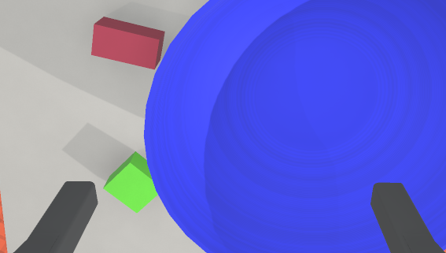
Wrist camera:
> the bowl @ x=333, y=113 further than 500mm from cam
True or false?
False.
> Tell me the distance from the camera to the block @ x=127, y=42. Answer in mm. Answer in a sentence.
The estimated depth of the block @ x=127, y=42 from the camera is 268mm.
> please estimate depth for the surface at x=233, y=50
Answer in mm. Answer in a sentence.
In camera coordinates, the surface at x=233, y=50 has a depth of 268mm.
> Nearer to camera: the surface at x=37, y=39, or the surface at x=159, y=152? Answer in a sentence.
Of the two, the surface at x=37, y=39 and the surface at x=159, y=152, the one nearest the camera is the surface at x=159, y=152.
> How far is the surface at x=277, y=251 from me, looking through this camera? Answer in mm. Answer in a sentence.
The photo places the surface at x=277, y=251 at a depth of 286mm.
